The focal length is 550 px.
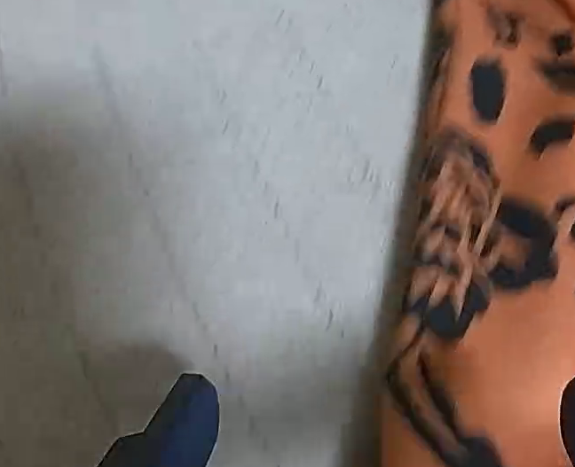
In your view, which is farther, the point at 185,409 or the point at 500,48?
the point at 500,48

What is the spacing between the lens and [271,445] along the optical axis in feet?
0.45

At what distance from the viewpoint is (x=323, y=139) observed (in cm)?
17.2

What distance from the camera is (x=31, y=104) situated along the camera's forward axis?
16.3 centimetres

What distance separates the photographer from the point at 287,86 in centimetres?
17.8

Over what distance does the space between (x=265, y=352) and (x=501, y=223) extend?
0.267 ft

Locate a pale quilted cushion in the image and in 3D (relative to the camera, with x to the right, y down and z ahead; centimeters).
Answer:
(51, 54), at (-8.3, -6.1, 17.0)

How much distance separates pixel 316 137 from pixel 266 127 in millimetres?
16

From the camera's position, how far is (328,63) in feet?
0.60

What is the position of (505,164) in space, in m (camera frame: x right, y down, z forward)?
(0.071, -0.023, 0.169)

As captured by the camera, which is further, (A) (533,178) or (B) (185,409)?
(A) (533,178)

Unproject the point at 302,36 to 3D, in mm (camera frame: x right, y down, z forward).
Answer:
(3, -69, 186)

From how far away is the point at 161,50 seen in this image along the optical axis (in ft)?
0.58

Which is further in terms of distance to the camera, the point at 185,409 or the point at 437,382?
the point at 437,382

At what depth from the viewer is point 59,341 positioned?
140 millimetres

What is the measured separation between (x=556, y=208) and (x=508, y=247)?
0.078 ft

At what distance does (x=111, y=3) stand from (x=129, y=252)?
0.09 metres

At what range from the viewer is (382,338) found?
0.500ft
